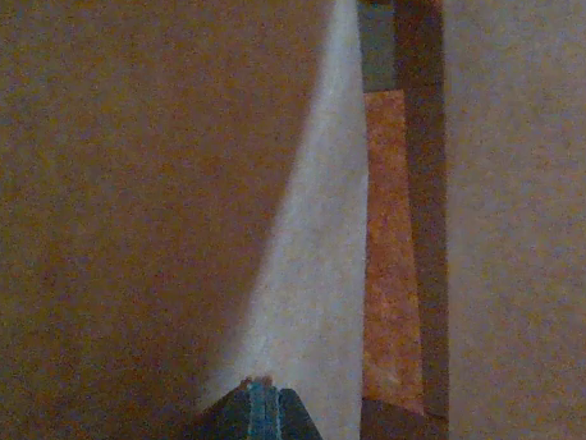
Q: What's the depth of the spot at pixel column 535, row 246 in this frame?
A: 176 mm.
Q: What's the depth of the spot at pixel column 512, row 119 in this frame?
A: 178 mm.
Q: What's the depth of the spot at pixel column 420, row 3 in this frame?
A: 193 mm.
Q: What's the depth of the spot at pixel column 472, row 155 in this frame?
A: 185 mm.
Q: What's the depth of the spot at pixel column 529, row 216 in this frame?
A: 176 mm.
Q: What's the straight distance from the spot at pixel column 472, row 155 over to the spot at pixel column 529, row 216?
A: 28 mm.
